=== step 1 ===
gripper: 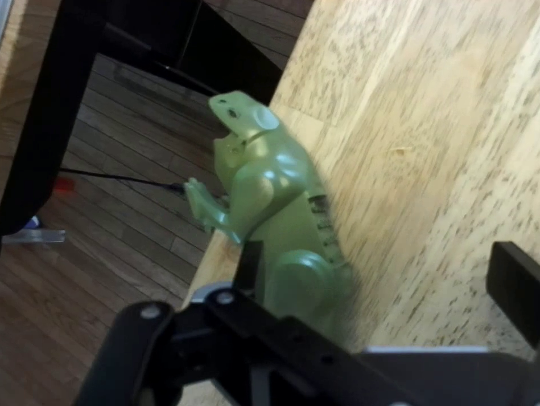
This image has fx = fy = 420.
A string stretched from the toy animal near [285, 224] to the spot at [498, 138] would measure 4.1 inches.
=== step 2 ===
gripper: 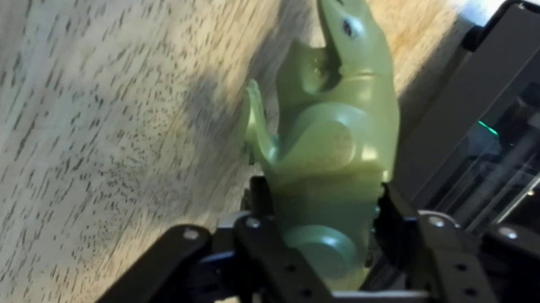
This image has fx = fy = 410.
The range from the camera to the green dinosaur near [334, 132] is 5.3 inches.
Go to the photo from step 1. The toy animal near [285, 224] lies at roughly 7.4 inches from the camera.
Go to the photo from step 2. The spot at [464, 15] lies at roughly 9.9 inches from the camera.
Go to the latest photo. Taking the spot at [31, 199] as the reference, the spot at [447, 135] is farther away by 3.3 inches.
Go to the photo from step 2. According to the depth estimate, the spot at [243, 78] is 7.1 inches from the camera.
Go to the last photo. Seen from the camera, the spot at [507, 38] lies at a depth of 8.9 inches.
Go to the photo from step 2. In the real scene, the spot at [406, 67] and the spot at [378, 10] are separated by 2.2 inches, point to point.
